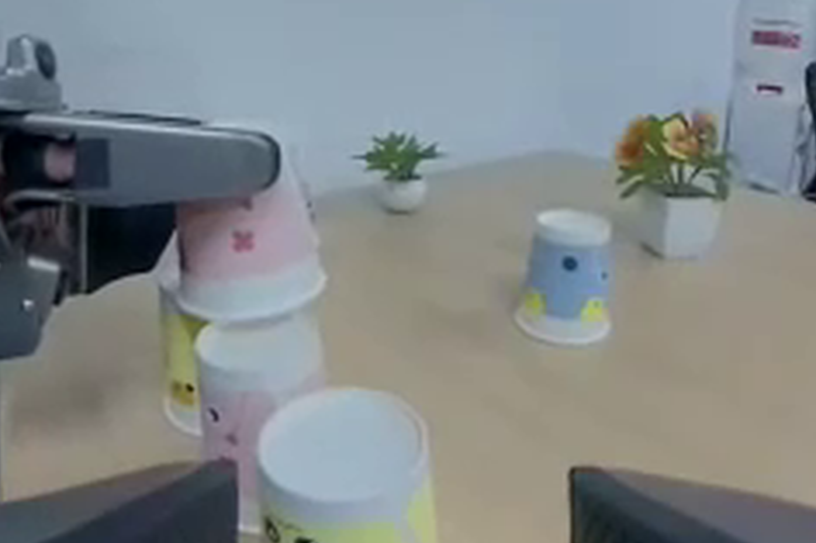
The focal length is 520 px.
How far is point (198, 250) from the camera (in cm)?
20.8
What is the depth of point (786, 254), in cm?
51.2
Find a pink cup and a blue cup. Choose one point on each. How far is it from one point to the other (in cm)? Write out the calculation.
Pink cup: pixel (250, 264), depth ≈ 20.8 cm
Blue cup: pixel (568, 278), depth ≈ 35.4 cm
Gap across the image ≈ 18.3 cm
Depth gap = 35.4 − 20.8 = 14.6 cm
Total distance = √(gap across the image² + depth gap²) = √(18.3² + 14.6²) = 23.4 cm
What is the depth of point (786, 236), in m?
0.56
